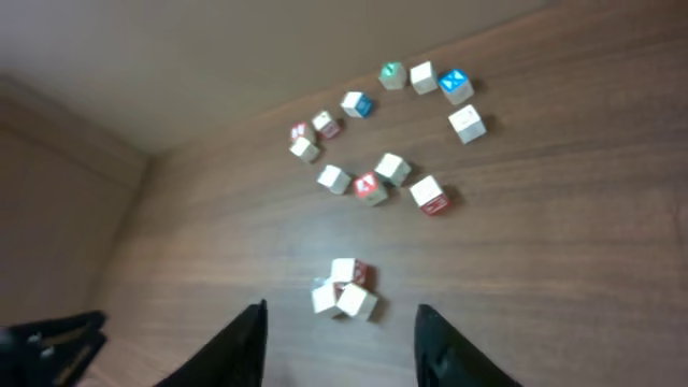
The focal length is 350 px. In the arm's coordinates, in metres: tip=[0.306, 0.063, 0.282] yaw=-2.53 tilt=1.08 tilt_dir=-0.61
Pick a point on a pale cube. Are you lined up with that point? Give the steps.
Pale cube: pixel (467, 123)
Spot straight below the gripper: (517, 380)
Gap right in the picture ≈ 0.012 m, after correcting for the viewing angle (in raw pixels, the point is left of the landing spot)
Gap up in the picture ≈ 0.271 m
Picture right, in the arm's axes = (cos(yaw), sin(yaw)) = (cos(-2.53), sin(-2.53)) = (-0.819, -0.574)
Picture up, in the arm's axes = (-sin(yaw), cos(yaw)) = (0.574, -0.819)
Move = gap right × picture right + gap up × picture up = 0.012 × (-0.819, -0.574) + 0.271 × (0.574, -0.819) = (0.146, -0.229) m
Goal = tip + move = (0.306, 0.063) + (0.146, -0.229) = (0.452, -0.166) m
Distance to move = √(0.146² + (-0.229)²) = 0.272 m
Lined up (within 0.02 m)? 0.272 ≥ 0.02, so no
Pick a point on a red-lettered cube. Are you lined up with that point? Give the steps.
Red-lettered cube: pixel (428, 195)
Spot straight below the gripper: (517, 380)
Gap right in the picture ≈ -0.047 m
Gap up in the picture ≈ 0.188 m
Picture right, in the arm's axes = (cos(yaw), sin(yaw)) = (cos(-2.53), sin(-2.53)) = (-0.819, -0.574)
Picture up, in the arm's axes = (-sin(yaw), cos(yaw)) = (0.574, -0.819)
Move = gap right × picture right + gap up × picture up = -0.047 × (-0.819, -0.574) + 0.188 × (0.574, -0.819) = (0.146, -0.127) m
Goal = tip + move = (0.306, 0.063) + (0.146, -0.127) = (0.452, -0.064) m
Distance to move = √(0.146² + (-0.127)²) = 0.194 m
Lined up (within 0.02 m)? 0.194 ≥ 0.02, so no
